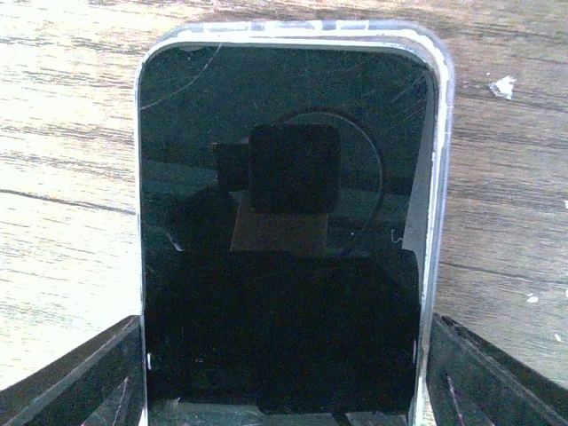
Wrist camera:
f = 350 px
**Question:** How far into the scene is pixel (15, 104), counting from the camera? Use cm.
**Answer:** 10.1 cm.

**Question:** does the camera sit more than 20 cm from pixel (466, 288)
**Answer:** Nope.

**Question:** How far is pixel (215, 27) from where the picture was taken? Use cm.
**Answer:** 9.1 cm.

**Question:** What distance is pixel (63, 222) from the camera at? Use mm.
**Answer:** 107 mm.

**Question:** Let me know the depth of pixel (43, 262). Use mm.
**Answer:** 110 mm.

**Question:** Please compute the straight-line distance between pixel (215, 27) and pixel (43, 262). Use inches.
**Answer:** 3.5 in.

